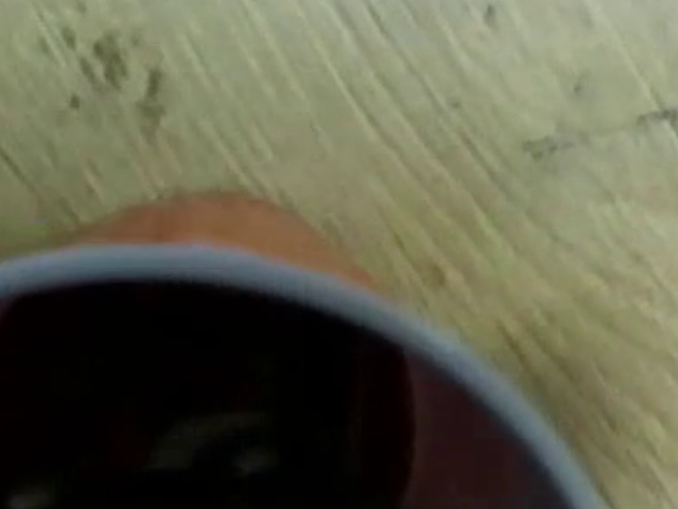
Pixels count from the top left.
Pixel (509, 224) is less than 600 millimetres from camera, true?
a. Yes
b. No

a

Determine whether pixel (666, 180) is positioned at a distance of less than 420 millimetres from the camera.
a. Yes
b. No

a

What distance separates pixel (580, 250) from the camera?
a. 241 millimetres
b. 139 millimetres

a

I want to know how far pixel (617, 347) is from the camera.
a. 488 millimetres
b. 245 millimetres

b

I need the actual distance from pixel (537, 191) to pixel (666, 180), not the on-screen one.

25 millimetres

